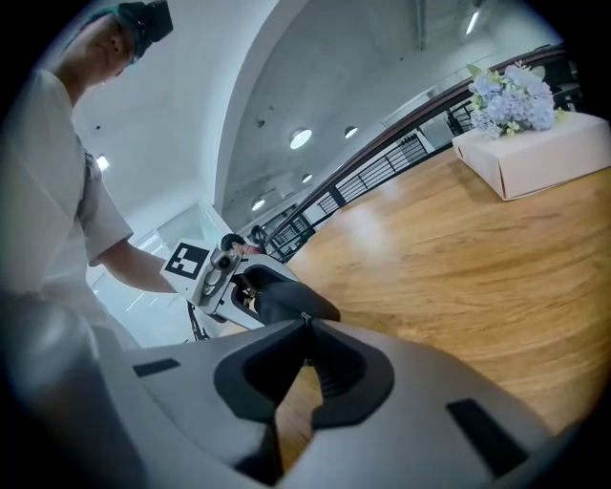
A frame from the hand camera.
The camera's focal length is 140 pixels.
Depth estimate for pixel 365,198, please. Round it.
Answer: 66 cm.
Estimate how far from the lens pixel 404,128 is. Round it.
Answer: 50 cm.
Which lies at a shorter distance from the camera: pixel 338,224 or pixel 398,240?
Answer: Pixel 398,240.
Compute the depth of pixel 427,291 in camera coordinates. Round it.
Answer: 11 cm.
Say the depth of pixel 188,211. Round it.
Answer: 213 cm.
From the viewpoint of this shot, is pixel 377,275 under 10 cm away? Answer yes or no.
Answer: No.
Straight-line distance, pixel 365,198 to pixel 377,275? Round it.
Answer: 58 cm.
